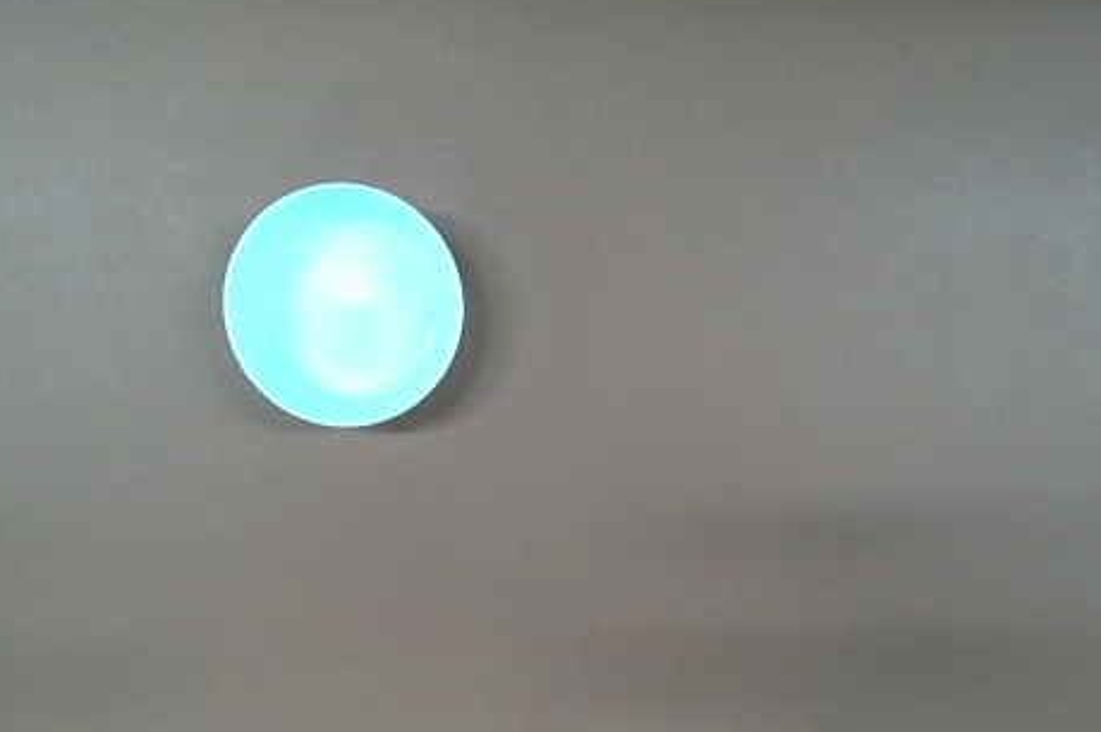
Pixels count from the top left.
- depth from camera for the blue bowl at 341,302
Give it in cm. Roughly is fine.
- 50 cm.
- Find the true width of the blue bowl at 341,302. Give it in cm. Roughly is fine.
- 12 cm.
